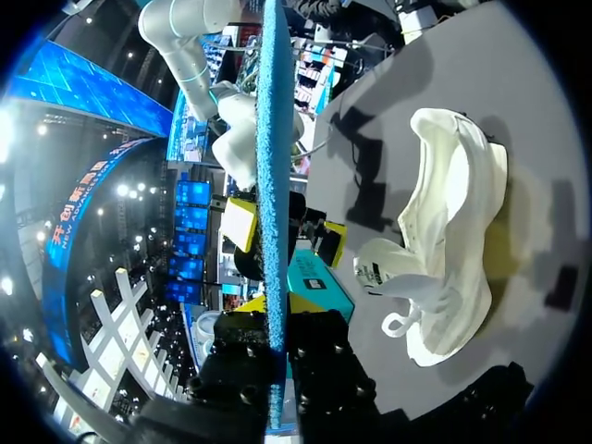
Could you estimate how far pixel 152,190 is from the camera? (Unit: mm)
about 5126 millimeters
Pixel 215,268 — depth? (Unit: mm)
about 6445 millimeters
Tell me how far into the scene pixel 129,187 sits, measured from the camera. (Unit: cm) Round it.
about 405 centimeters
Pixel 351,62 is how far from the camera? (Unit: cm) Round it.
about 188 centimeters
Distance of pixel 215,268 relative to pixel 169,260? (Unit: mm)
about 1773 millimeters
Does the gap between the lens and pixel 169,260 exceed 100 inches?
yes
